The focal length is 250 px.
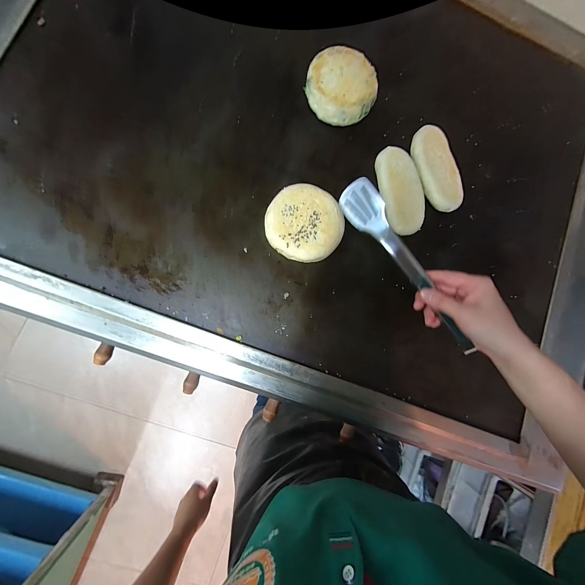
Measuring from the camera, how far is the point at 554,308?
0.47m

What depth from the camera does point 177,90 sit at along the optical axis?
1.337 feet

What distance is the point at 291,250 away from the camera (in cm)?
38.3

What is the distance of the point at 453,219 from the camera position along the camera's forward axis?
45.6cm

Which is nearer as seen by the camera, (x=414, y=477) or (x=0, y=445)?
(x=414, y=477)

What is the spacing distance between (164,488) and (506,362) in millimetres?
1571

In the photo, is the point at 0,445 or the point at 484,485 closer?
the point at 484,485

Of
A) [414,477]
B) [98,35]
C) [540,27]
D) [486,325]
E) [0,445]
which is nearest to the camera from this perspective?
[486,325]

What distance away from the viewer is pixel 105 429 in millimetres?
1213

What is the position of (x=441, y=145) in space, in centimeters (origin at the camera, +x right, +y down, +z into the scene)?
(26.2, -25.9, 44.8)

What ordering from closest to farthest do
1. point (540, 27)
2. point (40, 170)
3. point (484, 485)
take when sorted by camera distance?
point (40, 170) < point (540, 27) < point (484, 485)

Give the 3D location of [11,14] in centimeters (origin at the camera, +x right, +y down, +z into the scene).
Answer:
(-41.1, -40.7, 37.1)

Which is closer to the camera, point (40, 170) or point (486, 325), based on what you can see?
point (486, 325)

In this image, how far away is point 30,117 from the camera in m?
0.37

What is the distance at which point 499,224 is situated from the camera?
45.8 centimetres

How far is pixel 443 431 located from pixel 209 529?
3.989ft

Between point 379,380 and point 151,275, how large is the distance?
15.35 inches

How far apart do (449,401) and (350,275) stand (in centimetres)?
26.7

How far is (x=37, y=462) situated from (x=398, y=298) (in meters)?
1.74

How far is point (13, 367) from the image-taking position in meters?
1.20

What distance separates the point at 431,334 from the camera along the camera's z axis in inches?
16.86

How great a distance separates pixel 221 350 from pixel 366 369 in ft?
0.76

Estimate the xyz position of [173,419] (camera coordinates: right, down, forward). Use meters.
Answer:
(-0.588, 0.628, 1.253)
